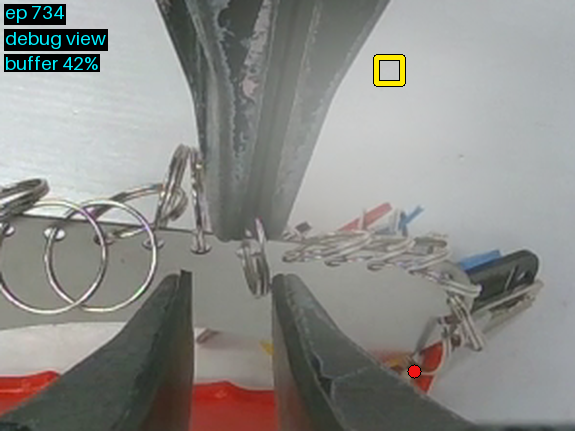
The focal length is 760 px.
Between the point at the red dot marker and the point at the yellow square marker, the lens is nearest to the point at the red dot marker.
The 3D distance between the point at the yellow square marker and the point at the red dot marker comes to 4.6 in.
